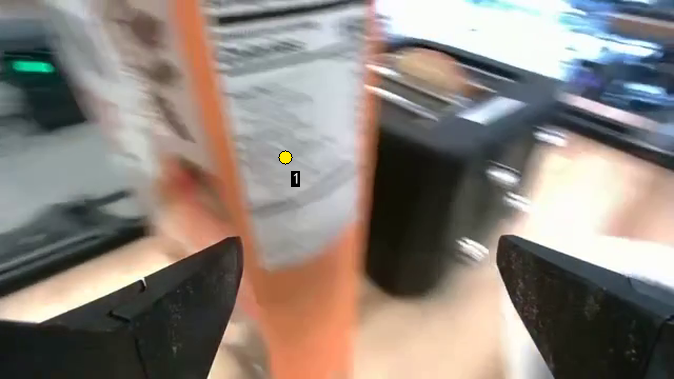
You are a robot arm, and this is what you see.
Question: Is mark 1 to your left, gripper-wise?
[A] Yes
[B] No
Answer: A

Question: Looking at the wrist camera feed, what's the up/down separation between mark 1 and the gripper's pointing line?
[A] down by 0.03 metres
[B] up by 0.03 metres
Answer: B

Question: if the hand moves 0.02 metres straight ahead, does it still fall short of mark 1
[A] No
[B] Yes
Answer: A

